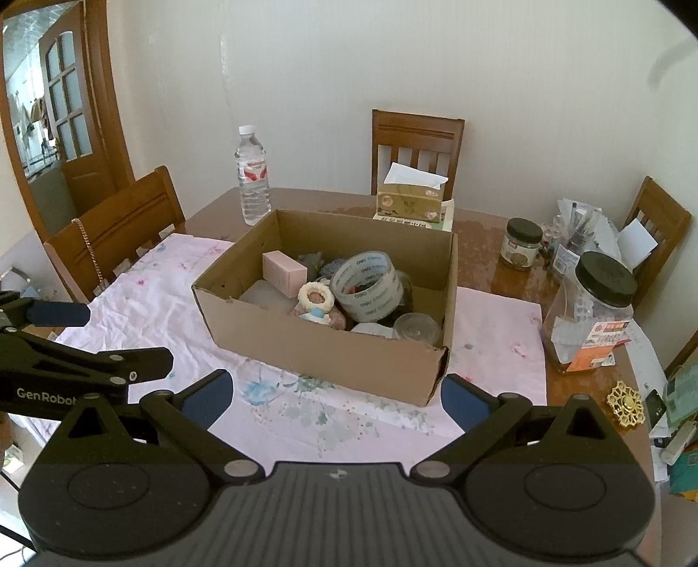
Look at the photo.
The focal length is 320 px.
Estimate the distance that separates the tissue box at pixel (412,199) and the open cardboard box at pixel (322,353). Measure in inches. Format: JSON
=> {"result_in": 16.0}
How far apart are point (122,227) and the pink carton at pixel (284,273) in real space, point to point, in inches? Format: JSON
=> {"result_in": 19.2}
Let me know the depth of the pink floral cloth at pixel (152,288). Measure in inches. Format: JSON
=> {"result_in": 20.7}
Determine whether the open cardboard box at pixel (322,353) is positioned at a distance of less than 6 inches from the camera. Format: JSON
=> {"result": false}
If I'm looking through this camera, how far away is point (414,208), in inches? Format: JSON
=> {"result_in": 24.4}
